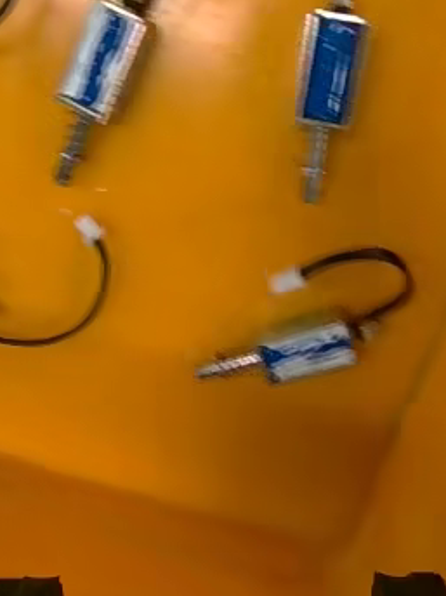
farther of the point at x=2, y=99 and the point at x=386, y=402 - the point at x=386, y=402
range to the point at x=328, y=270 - 21.7 centimetres
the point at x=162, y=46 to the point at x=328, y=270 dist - 8.5 centimetres
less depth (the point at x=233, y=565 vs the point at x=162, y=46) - the point at x=162, y=46
